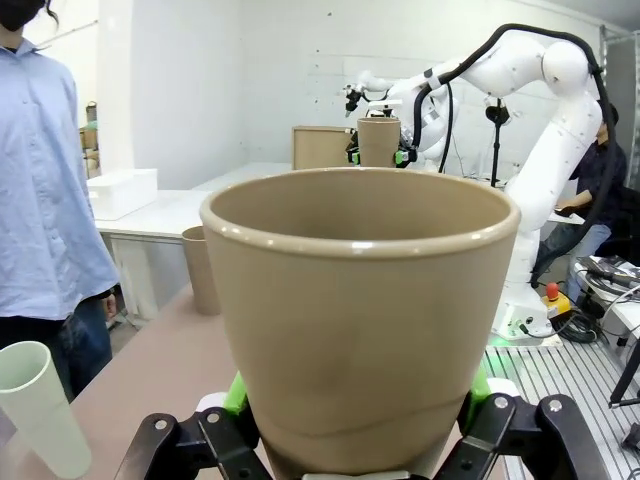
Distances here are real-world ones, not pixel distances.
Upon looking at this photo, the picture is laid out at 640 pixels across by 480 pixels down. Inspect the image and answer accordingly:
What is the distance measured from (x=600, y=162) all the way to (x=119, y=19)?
121.44 inches

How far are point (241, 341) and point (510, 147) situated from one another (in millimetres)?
3591

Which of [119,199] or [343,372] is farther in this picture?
[119,199]

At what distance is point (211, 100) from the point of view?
2.73 metres

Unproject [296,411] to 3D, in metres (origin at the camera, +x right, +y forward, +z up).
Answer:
(-0.006, 0.076, -0.037)

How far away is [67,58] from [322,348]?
473.8cm

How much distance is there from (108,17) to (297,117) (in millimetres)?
2152

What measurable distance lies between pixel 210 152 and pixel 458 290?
3.03m

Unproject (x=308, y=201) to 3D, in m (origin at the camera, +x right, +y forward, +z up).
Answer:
(-0.004, 0.119, 0.015)

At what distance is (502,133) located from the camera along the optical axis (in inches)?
118.04

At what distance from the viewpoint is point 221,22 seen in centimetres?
266.2

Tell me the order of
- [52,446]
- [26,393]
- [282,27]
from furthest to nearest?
[282,27], [52,446], [26,393]

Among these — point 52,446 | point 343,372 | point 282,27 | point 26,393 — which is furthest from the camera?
point 282,27

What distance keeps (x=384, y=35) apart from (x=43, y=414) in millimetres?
3706

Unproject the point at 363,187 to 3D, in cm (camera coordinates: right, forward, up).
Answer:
(1.4, 12.0, 2.0)

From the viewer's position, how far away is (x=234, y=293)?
0.229 feet

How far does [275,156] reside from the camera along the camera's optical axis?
11.887 ft

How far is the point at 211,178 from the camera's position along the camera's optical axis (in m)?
2.88

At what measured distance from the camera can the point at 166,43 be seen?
195.9 cm

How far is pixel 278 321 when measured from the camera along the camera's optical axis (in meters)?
0.07

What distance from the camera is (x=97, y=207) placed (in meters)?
1.26

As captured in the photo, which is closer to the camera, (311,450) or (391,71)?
(311,450)

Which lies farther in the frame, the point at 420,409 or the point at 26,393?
the point at 26,393
